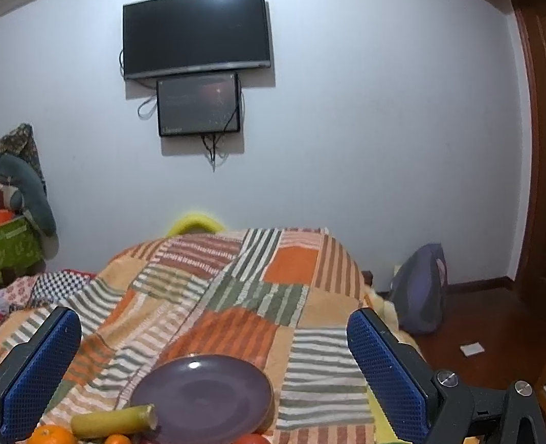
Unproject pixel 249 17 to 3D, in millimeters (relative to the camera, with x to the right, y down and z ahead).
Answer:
(-67, -970, 1277)

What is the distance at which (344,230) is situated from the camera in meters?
1.63

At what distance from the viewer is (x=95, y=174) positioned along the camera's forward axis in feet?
4.85

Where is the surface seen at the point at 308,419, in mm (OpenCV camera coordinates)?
(58, 257, 358)

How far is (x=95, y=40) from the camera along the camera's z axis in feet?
4.24

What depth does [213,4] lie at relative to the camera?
4.091 feet

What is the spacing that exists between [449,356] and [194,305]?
1273 mm

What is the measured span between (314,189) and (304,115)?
36.6cm

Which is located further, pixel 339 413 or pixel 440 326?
pixel 440 326

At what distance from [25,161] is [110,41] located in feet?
2.72

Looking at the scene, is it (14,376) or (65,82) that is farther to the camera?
(65,82)

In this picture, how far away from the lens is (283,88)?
143.5 cm

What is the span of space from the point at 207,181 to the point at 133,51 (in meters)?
0.76

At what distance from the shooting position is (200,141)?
1476 mm

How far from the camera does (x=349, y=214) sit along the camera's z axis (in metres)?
1.61

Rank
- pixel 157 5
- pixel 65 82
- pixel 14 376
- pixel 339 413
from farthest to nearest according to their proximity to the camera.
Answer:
pixel 65 82 > pixel 157 5 > pixel 339 413 > pixel 14 376

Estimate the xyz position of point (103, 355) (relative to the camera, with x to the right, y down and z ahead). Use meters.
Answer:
(-0.286, 0.236, 0.456)

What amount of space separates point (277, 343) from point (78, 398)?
33.5 cm

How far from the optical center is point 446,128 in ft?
4.97

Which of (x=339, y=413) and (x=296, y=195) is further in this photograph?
(x=296, y=195)

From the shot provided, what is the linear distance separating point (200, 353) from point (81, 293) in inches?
11.94

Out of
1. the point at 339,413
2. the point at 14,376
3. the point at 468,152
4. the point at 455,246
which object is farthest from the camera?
the point at 455,246

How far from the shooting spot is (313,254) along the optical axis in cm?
84.2
